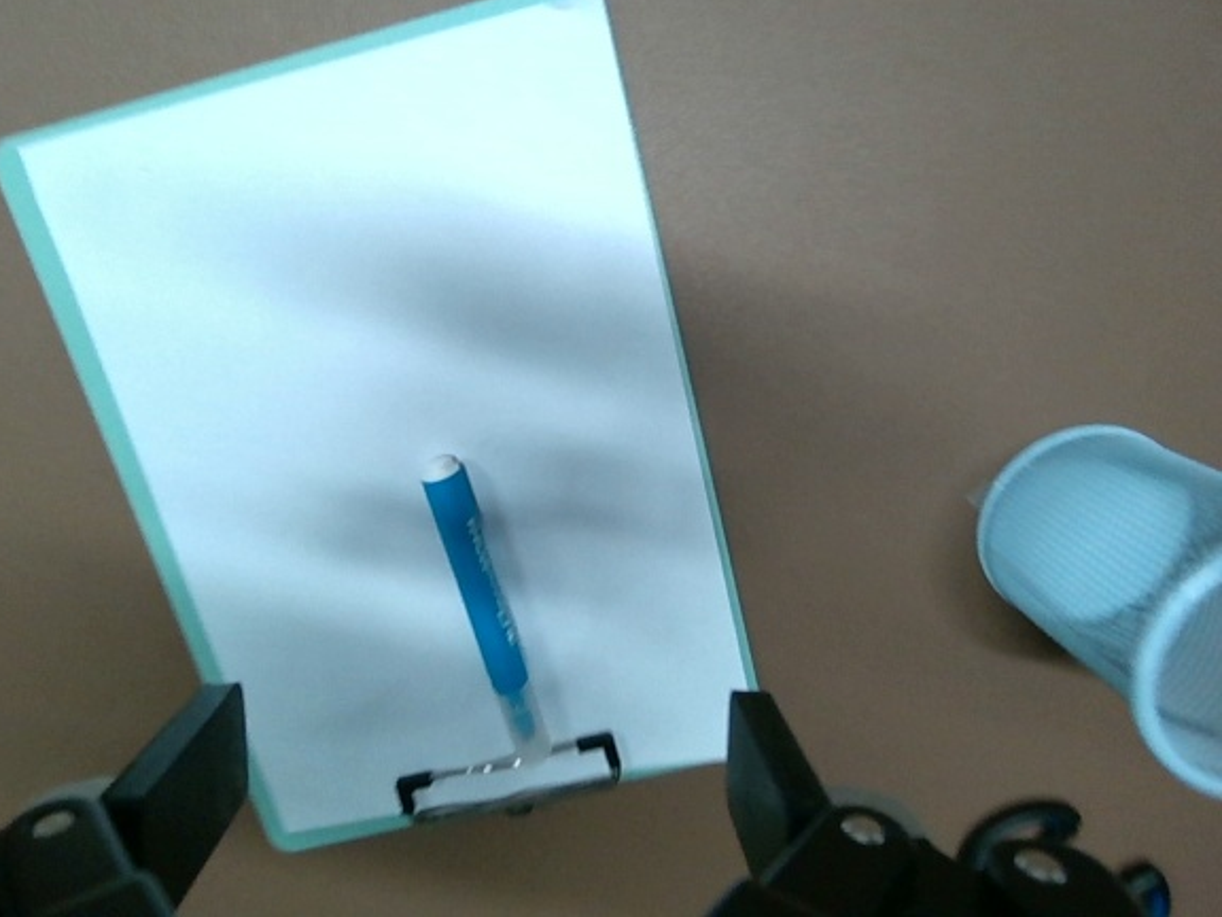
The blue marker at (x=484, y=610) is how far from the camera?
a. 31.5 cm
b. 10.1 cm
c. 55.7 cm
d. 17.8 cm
a
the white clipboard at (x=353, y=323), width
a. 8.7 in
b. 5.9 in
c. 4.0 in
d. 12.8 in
a
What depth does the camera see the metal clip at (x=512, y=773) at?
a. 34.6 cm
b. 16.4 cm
a
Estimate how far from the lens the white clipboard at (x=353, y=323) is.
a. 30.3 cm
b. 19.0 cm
a
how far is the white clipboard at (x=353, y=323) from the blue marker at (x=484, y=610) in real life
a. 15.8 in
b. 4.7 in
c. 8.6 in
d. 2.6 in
b
